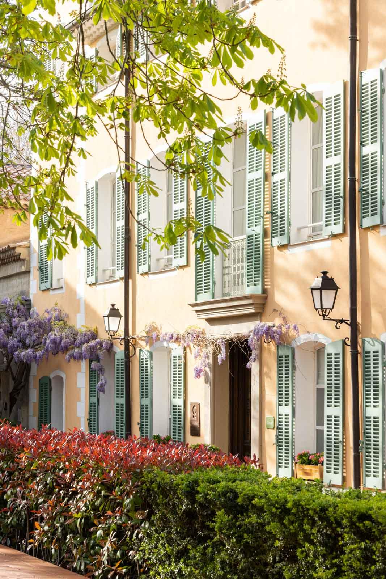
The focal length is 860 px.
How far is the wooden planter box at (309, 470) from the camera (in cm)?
1149.2
